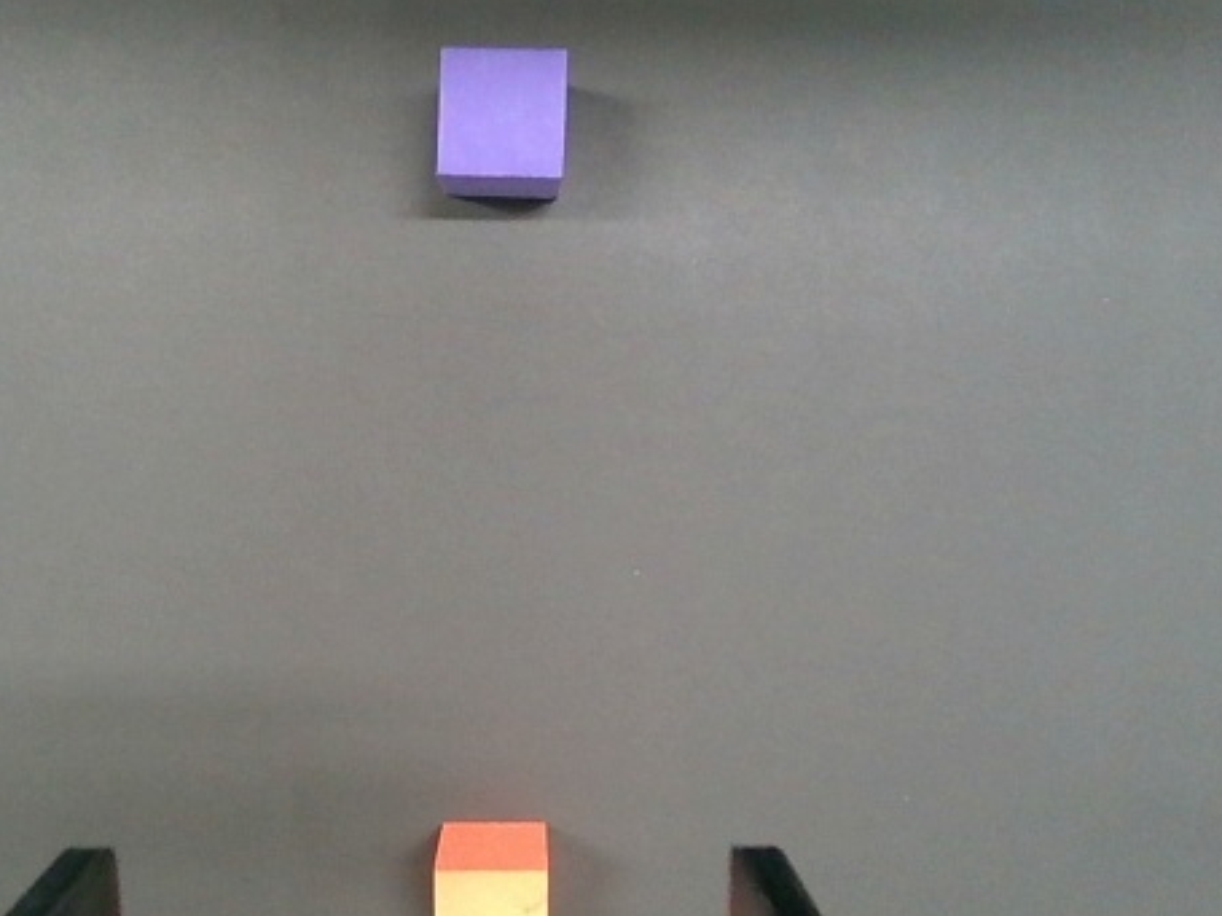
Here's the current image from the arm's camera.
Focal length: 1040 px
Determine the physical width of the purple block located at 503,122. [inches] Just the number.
2.5
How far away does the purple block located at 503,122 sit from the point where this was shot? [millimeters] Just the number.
503
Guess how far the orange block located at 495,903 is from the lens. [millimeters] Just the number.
554
